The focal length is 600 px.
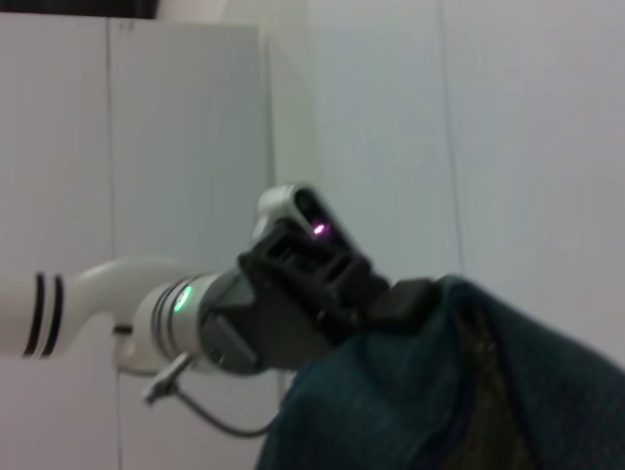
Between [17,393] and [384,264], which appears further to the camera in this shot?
[17,393]

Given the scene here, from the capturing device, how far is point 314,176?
122.1cm

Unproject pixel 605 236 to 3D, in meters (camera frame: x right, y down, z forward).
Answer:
(0.242, 0.001, 0.497)

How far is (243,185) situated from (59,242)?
0.447 meters

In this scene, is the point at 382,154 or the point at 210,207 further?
the point at 210,207

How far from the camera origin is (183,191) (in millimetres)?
1481

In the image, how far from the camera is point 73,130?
1455 millimetres

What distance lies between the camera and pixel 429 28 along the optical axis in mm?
734

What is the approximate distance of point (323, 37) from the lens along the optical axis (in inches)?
40.24

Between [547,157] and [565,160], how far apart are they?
23 mm

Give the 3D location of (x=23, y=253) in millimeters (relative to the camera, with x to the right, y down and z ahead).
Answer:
(-665, 42, 1402)

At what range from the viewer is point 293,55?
1.346 metres

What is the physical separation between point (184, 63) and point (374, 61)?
31.42 inches

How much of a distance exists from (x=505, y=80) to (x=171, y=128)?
1.046 metres

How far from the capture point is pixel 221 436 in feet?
4.677

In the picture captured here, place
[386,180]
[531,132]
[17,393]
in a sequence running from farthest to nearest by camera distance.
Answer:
1. [17,393]
2. [386,180]
3. [531,132]

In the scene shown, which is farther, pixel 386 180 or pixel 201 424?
pixel 201 424

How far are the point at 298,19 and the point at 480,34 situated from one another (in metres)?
0.744

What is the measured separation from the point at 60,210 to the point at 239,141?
452 mm

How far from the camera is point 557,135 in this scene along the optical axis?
1.787 feet

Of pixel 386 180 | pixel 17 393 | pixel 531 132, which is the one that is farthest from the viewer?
pixel 17 393

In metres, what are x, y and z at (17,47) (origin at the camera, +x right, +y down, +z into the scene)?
(-0.703, -0.448, 1.454)

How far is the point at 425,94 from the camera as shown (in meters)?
0.745
